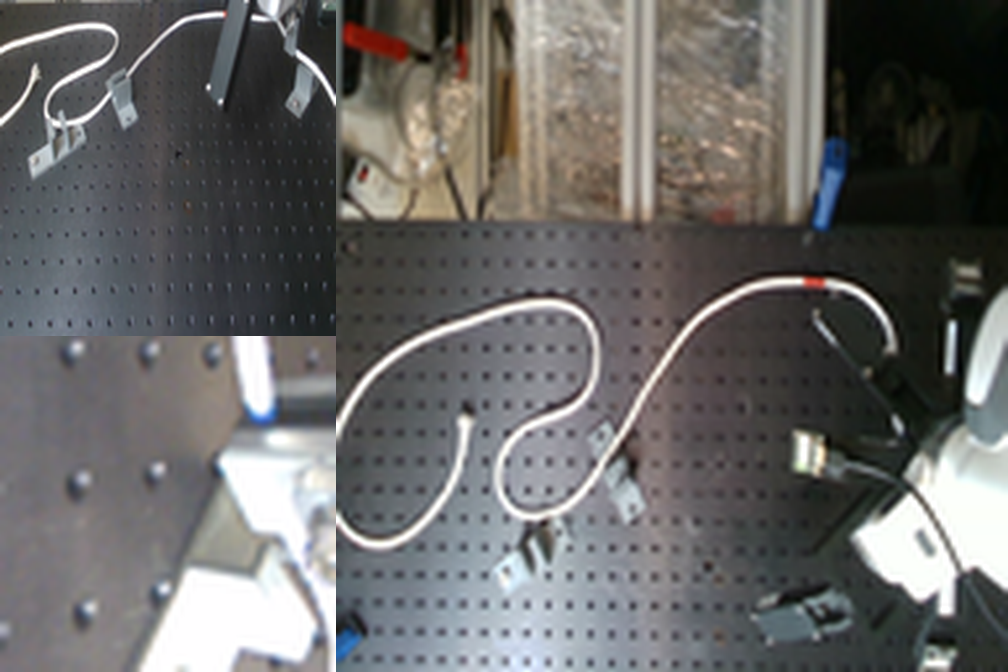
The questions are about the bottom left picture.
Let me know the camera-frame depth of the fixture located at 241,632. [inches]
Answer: 7.3
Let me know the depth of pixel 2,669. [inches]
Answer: 5.7
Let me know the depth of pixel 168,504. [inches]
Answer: 7.0
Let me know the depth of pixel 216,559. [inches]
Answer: 6.9
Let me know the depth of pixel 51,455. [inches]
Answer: 6.0
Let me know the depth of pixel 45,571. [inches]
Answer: 6.0
